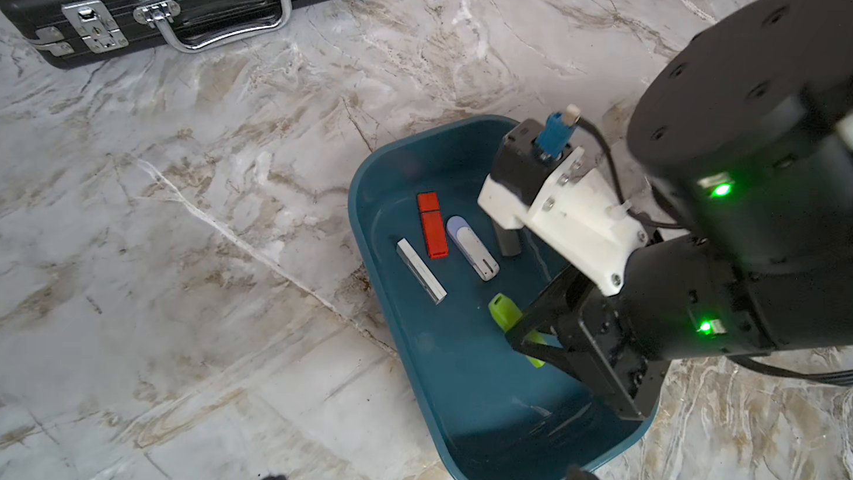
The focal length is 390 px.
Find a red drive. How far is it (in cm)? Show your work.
Location: (429, 202)
Endpoints: (426, 193), (439, 258)
Apparent size = √((439 − 426)² + (258 − 193)²) = 66 px
Physical size ≈ 5.3 cm
Depth = focal length × physical size / apparent size = 390 × 5.3 / 66 = 31.3 cm
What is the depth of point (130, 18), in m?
0.315
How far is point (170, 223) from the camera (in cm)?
31.1
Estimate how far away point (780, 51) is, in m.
0.101
